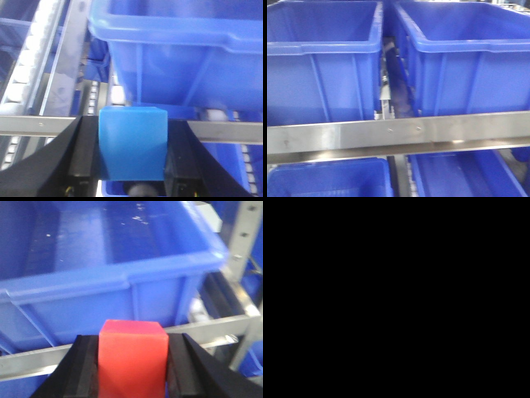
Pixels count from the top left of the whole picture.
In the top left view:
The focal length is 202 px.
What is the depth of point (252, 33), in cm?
15.9
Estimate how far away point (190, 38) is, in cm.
16.9
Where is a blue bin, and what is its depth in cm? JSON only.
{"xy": [176, 53], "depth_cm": 20.4}
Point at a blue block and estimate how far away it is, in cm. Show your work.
Location: (134, 143)
Edge pixels: (99, 143), (166, 143)
Apparent size = 166 - 99 = 67 px
Actual size ≈ 3.3 cm
Distance = focal length × actual size / apparent size = 202 × 3.3 / 67 = 9.9 cm
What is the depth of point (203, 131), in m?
0.298
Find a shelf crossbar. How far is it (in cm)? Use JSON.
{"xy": [33, 125], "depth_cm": 30.3}
